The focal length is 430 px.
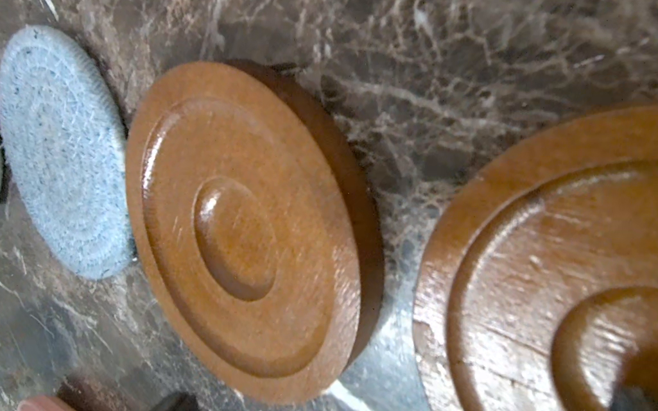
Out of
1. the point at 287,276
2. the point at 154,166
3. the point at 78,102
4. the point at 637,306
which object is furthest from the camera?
the point at 78,102

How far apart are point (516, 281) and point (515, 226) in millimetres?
12

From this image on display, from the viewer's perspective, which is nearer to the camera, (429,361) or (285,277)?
(429,361)

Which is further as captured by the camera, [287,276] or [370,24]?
[287,276]

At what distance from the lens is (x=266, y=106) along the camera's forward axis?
0.121 meters

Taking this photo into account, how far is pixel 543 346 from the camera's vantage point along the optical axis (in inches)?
3.62

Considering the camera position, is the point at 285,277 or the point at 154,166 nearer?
the point at 285,277

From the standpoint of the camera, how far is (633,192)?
0.235 feet

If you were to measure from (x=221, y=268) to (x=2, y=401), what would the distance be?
1.176ft

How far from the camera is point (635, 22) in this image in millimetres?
71

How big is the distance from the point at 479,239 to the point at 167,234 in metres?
0.125

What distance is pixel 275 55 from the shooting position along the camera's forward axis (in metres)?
0.130

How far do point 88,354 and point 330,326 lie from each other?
0.676 ft

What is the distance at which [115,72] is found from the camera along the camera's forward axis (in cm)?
18.6

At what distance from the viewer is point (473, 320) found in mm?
101

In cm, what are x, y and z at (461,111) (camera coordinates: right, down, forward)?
(3.2, -2.1, 9.8)

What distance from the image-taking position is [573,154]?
76 mm

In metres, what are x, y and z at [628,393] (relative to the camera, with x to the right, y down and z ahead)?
(0.062, 0.037, 0.083)

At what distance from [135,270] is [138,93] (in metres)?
0.080

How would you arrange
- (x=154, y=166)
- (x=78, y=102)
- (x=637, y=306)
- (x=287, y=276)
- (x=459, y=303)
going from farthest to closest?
(x=78, y=102), (x=154, y=166), (x=287, y=276), (x=459, y=303), (x=637, y=306)

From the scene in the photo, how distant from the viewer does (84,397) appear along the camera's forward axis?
30.2 centimetres

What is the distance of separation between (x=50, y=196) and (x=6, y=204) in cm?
8.1

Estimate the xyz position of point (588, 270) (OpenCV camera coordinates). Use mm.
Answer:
(53, 13, 81)
